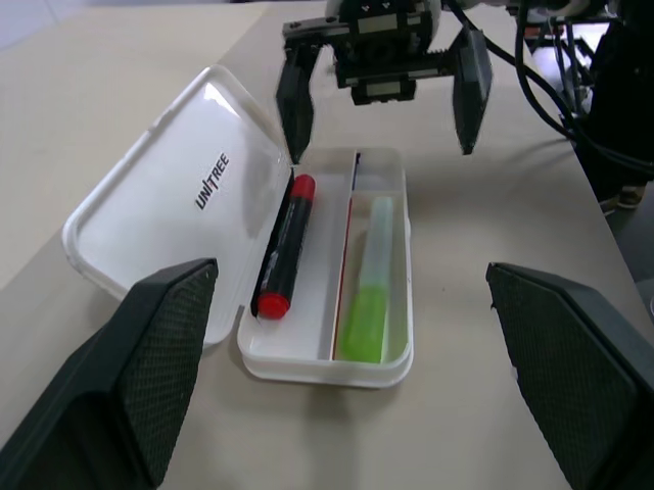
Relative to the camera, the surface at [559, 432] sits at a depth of 7.3 centimeters.
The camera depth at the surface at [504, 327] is 9.6 centimeters.
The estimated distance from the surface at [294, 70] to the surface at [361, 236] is 10.8 centimeters.
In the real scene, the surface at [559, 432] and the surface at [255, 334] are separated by 16.1 centimeters, point to point.
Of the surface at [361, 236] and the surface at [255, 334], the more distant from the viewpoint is the surface at [361, 236].
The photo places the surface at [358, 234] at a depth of 26.4 centimeters.
